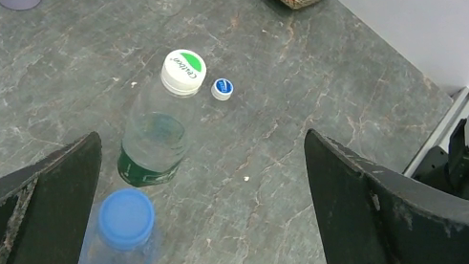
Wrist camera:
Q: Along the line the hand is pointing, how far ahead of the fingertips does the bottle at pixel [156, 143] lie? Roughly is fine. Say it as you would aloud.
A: Nine centimetres
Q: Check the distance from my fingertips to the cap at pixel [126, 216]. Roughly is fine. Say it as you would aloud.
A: Nine centimetres
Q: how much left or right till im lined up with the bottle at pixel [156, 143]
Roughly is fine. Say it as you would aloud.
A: Left four centimetres
